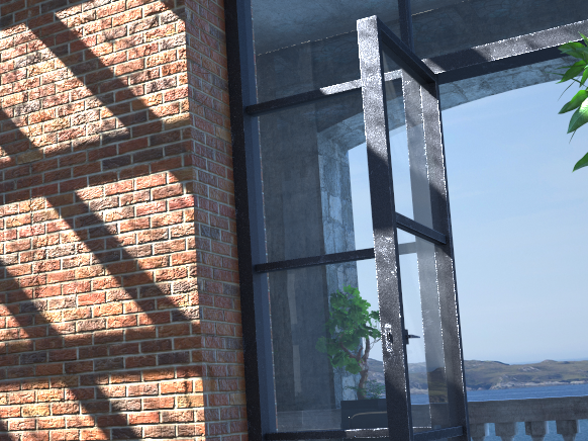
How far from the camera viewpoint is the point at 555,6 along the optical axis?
4.06 m

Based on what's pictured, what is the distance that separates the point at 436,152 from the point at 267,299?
1101 mm

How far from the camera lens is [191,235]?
13.6 ft

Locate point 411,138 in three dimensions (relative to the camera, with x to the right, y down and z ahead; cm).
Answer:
(49, -34, 383)

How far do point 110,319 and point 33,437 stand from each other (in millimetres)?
747

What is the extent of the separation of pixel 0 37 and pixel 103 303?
65.2 inches

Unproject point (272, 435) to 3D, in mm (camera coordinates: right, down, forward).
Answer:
(-105, 1041, 4288)

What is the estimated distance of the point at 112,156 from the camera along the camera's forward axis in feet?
14.5

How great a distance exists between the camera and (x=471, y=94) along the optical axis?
799cm

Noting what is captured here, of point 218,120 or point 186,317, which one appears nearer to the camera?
point 186,317

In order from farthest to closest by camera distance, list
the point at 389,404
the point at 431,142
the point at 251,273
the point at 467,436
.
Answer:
the point at 251,273 → the point at 431,142 → the point at 467,436 → the point at 389,404

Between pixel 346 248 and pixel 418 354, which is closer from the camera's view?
pixel 418 354

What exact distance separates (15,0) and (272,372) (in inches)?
96.3

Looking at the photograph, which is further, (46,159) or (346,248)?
(46,159)

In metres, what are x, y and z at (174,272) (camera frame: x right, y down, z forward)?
(-0.56, 0.24, 4.15)

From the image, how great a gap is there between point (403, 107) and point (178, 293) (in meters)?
1.32

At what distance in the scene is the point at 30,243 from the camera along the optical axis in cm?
457

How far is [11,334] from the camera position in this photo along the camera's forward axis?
4539mm

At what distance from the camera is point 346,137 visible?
4.41 metres

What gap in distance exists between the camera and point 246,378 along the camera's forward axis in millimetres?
4351

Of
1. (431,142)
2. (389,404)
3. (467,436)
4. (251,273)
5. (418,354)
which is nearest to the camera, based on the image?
(389,404)

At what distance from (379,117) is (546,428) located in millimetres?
4470

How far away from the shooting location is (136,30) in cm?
447
